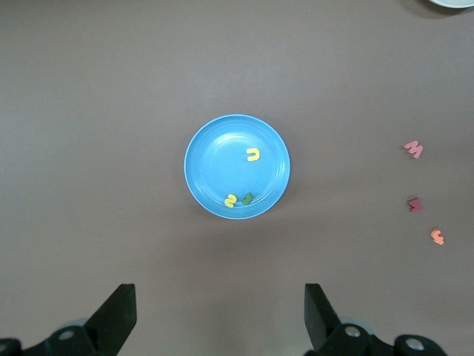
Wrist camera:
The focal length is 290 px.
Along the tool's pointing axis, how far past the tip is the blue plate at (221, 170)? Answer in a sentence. The axial distance from the jaws to the blue plate is 39.9 cm.
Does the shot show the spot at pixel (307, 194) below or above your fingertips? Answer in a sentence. In the shot, the spot at pixel (307, 194) is above the fingertips.
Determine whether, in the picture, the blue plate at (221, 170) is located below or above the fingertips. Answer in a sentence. In the picture, the blue plate at (221, 170) is above the fingertips.
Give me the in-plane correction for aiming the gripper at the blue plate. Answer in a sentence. The gripper is lined up with the blue plate once it moves 2.6 cm left and 4.7 cm up.
